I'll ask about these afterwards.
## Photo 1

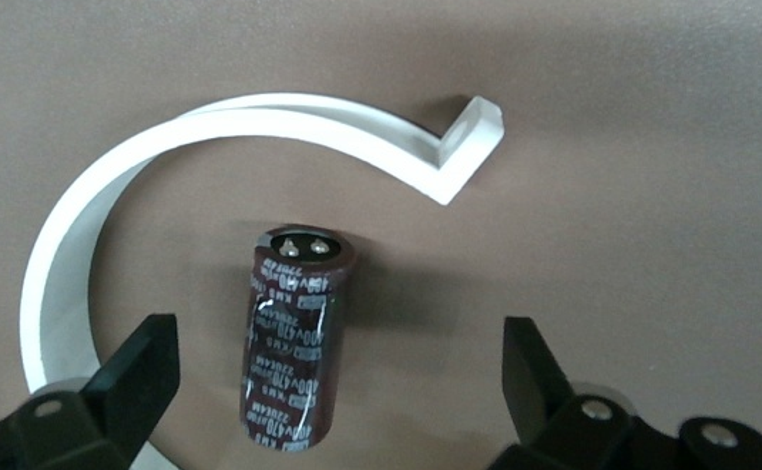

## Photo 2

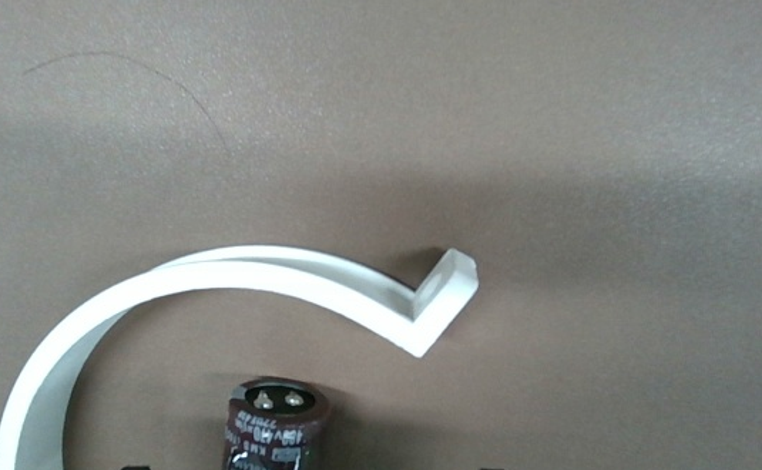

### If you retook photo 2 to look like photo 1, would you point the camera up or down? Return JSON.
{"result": "down"}

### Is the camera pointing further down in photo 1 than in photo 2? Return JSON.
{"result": "yes"}

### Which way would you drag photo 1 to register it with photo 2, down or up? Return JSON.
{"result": "down"}

